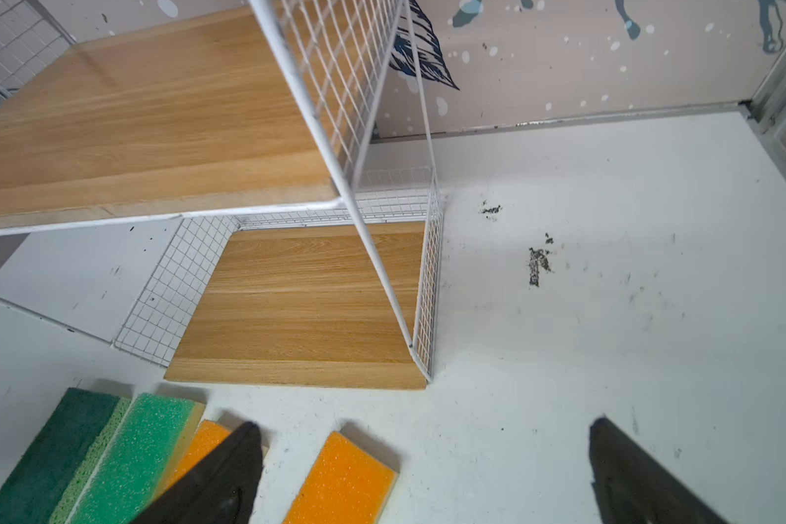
What is the orange sponge at column 336, row 508's position relative to the fingertips, in the tool frame? Use a full sentence.
The gripper-frame move from the fingertips to the orange sponge at column 336, row 508 is 7.1 cm to the left, 21.4 cm down and 9.1 cm forward.

What forward advance puts the fingertips level with the green sponge at column 155, row 434? Use a full sentence.
Depth-wise, along the approach, the green sponge at column 155, row 434 lies in front of the fingers by 15.4 cm.

Say whether the green sponge at column 155, row 434 is left of the gripper.
Yes

